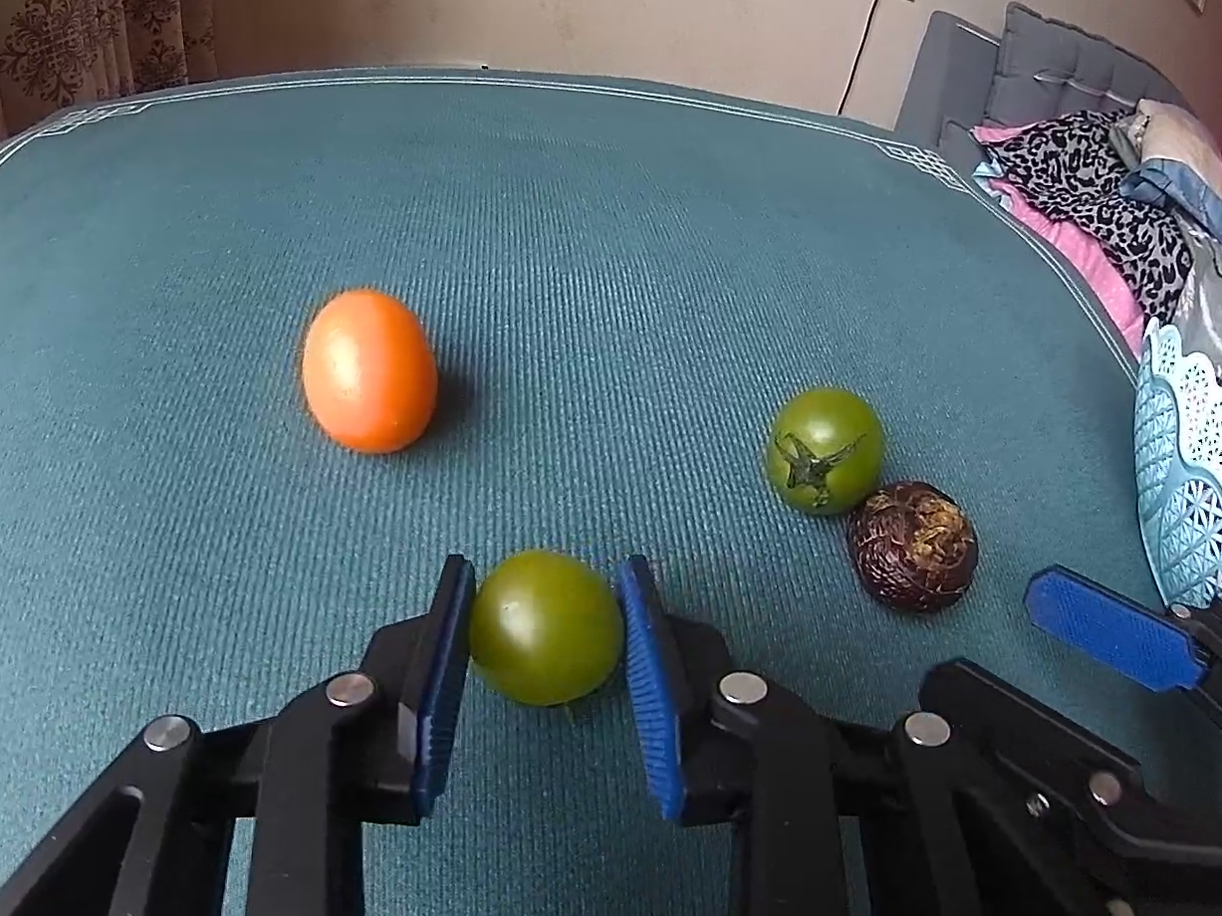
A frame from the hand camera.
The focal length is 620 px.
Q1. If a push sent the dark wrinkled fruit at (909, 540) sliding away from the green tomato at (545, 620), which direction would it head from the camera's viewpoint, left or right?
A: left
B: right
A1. B

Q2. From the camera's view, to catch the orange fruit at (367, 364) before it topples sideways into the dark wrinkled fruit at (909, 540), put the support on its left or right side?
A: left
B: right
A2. B

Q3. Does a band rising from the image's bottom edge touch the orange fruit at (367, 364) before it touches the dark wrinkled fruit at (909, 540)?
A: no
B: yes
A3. A

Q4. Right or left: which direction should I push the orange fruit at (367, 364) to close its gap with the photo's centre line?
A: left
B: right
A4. B

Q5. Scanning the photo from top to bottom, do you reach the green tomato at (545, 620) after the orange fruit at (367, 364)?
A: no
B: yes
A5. B

